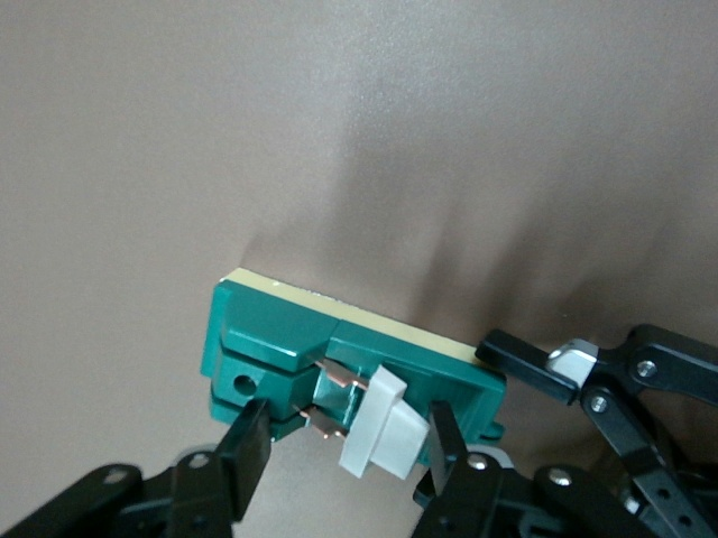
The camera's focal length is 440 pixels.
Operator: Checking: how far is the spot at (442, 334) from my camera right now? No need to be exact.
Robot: 182 millimeters.
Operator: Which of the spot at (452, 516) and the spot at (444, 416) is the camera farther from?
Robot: The spot at (444, 416).
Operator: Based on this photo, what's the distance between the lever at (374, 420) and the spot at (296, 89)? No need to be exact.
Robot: 126 millimeters.
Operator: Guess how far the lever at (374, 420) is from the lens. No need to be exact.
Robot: 148 millimeters.
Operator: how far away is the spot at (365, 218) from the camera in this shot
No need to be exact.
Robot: 175 millimeters.
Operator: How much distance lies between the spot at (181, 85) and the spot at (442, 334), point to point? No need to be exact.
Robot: 148 millimeters.
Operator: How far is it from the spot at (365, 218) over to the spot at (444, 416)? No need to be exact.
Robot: 81 millimeters.
